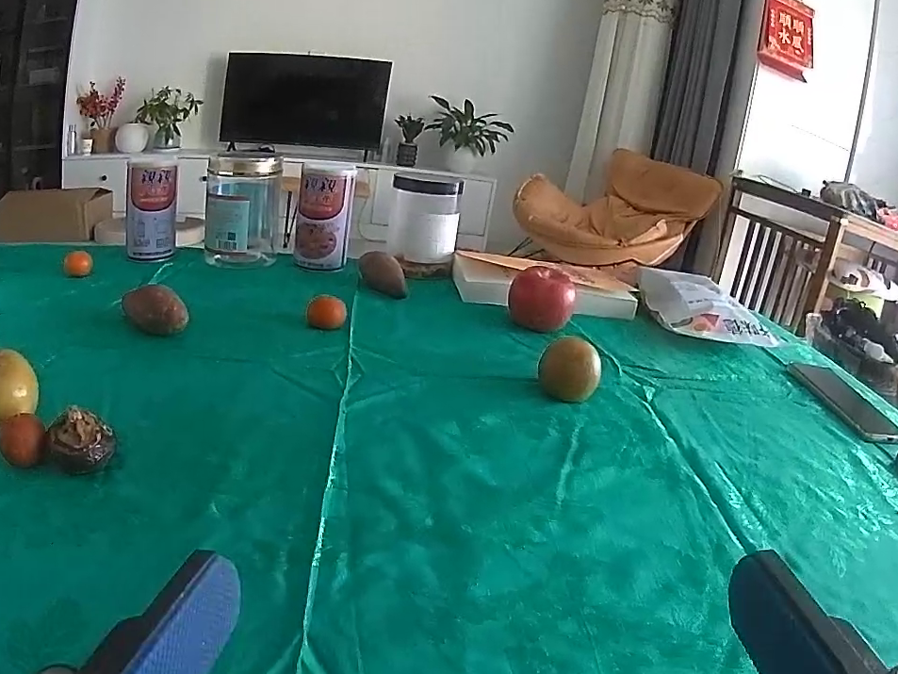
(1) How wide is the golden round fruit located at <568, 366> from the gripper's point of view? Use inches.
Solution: 1.8 in wide.
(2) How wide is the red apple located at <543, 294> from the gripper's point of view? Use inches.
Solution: 2.6 in wide.
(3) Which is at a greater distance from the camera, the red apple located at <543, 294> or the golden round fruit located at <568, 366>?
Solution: the red apple
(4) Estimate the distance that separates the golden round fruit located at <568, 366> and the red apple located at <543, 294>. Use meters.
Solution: They're about 0.136 m apart.
